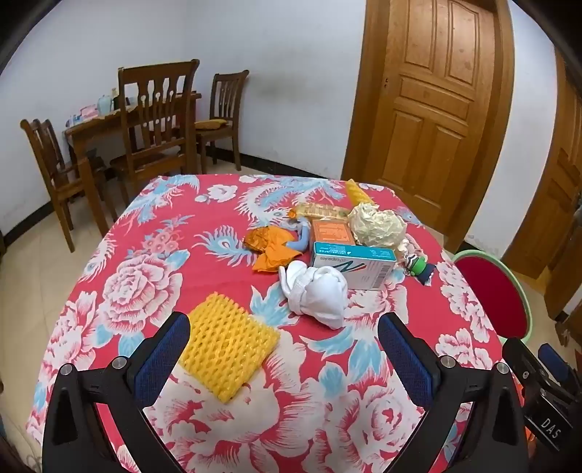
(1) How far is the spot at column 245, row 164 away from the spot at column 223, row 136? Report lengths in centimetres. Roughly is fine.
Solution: About 42 cm
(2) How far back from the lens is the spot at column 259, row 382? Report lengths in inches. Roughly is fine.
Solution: About 6 in
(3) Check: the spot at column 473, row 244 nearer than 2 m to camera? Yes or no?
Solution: Yes
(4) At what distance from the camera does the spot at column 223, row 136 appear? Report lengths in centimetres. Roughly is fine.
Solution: About 159 cm
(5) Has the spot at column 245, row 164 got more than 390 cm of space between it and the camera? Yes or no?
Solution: No
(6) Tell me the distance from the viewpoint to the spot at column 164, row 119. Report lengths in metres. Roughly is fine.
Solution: About 0.85 m
